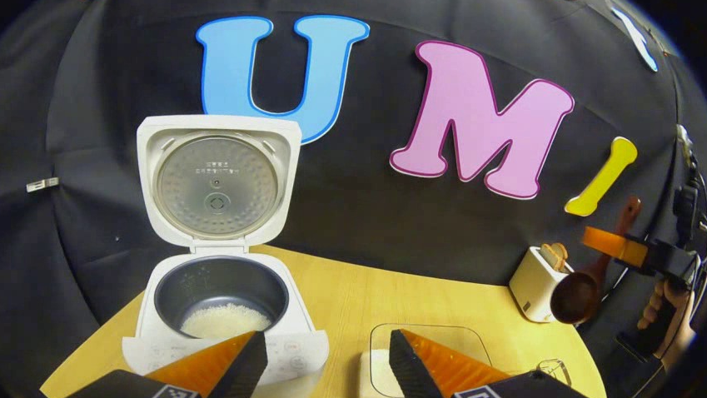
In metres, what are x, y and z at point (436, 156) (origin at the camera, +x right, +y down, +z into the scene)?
(0.164, -0.097, 0.503)

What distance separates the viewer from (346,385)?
342mm

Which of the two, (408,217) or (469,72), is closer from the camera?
(469,72)

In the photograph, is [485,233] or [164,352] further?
[485,233]

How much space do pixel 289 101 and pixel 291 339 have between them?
443 millimetres

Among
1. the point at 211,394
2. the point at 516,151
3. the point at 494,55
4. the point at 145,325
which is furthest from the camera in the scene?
the point at 516,151

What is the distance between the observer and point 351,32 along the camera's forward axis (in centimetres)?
38.6

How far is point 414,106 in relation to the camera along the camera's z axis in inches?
17.97

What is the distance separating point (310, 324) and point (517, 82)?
1.926ft

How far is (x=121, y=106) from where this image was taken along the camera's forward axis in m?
0.446

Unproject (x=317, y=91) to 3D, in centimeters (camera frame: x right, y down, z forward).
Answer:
(-6.1, -22.6, 45.1)

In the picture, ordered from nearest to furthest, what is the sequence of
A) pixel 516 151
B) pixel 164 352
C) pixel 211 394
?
pixel 211 394 < pixel 164 352 < pixel 516 151

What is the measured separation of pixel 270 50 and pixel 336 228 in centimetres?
46.9

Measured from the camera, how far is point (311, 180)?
0.559 metres

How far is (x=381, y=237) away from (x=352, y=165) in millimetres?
225

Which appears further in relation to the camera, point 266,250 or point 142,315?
point 266,250

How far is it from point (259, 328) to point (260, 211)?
0.763 ft

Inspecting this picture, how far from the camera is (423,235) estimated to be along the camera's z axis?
2.055 ft

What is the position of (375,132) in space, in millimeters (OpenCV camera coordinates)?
(42, -143, 492)

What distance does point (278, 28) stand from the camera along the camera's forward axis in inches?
15.19

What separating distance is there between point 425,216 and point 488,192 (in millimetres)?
157

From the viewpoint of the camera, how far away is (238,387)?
0.256ft

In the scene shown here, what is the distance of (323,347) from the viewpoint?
0.239 meters
